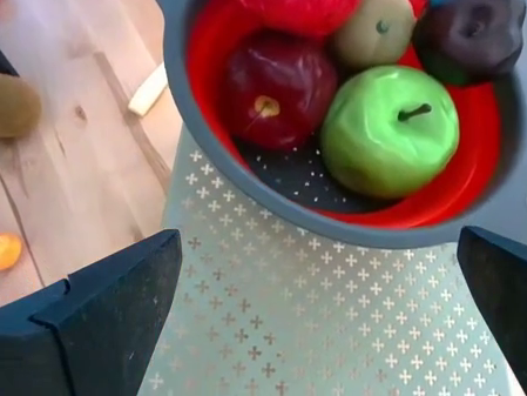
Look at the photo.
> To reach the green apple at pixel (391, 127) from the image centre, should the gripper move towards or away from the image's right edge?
towards
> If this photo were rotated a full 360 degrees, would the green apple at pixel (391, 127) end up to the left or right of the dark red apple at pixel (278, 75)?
right
